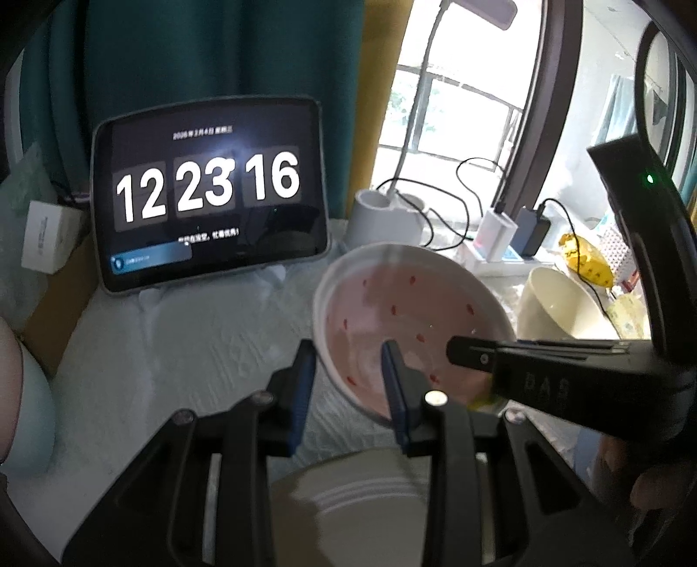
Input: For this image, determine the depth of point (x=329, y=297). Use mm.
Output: Roughly 143mm.
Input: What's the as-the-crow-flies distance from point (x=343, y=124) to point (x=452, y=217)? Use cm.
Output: It comes to 22.9cm.
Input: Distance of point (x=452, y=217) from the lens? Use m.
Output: Roughly 0.389m.
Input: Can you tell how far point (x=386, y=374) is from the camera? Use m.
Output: Depth: 0.104m.
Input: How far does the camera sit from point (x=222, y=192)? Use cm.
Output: Approximately 22.3cm.
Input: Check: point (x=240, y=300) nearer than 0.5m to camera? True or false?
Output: true
